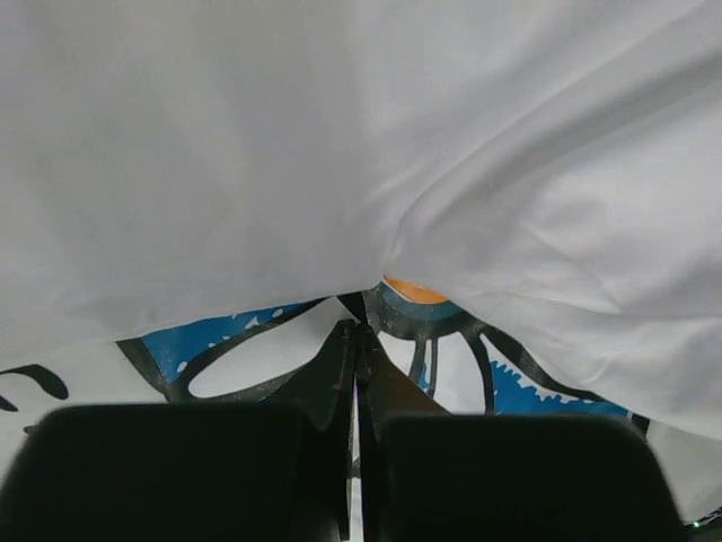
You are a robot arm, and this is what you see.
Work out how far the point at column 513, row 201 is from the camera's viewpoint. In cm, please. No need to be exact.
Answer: 12 centimeters.
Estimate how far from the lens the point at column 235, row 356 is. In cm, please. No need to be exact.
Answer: 14 centimeters.
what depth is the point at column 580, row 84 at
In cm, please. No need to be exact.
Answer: 10 centimeters.
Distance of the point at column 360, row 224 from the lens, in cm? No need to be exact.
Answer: 12 centimeters.
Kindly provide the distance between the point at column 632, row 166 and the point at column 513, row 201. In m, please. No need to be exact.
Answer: 0.03 meters.
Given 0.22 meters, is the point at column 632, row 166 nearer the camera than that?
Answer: Yes.
